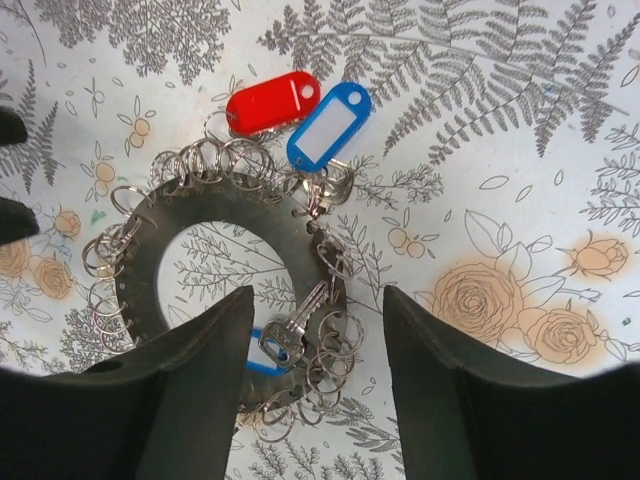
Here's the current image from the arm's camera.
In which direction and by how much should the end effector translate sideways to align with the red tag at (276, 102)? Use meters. Around 0.020 meters to the left.
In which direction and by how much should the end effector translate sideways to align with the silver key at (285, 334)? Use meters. Around 0.018 meters to the left.
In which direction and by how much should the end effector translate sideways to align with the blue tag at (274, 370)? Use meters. Around 0.024 meters to the left.
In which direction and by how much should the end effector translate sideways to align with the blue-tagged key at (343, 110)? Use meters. Around 0.012 meters to the right.
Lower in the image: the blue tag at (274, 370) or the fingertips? In the image, the blue tag at (274, 370) appears lower than the fingertips.
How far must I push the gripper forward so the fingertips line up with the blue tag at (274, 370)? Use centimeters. Approx. 0.5 centimeters.
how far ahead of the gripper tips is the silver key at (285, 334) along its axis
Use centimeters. About 1.8 centimeters along the axis.
